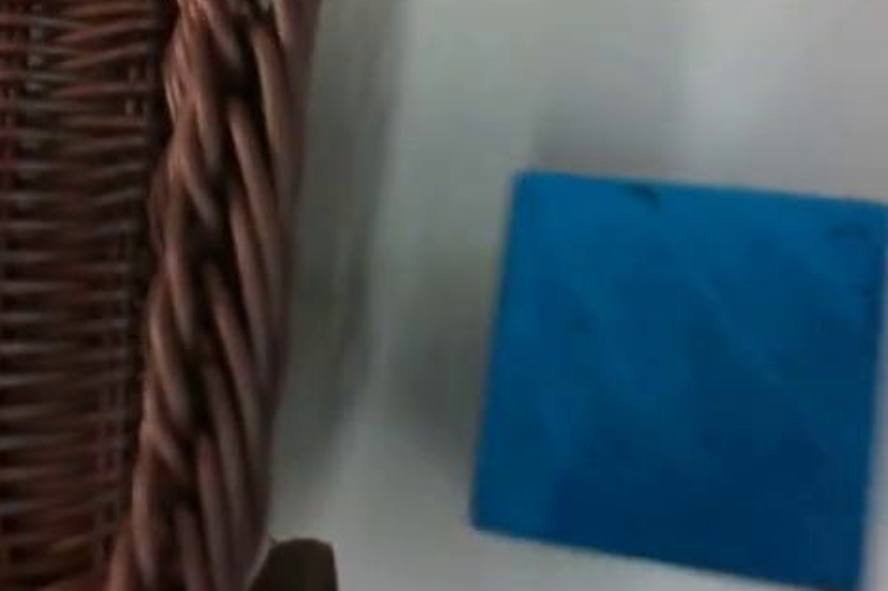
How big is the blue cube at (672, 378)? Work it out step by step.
Real size: about 4.7 cm
Edge pixels: (492, 361), (876, 399)
Apparent size = sqrt((876 - 492)^2 + (399 - 361)^2) = 386 px
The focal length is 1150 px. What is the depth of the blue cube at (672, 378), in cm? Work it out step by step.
Distance = focal length * real size / apparent size = 1150 * 4.7 / 386 = 14.0 cm
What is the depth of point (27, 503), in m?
0.20
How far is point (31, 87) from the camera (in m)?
0.21
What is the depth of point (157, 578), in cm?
13.7
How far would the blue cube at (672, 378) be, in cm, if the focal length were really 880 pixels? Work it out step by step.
Distance = focal length * real size / apparent size = 880 * 4.7 / 386 = 10.7 cm
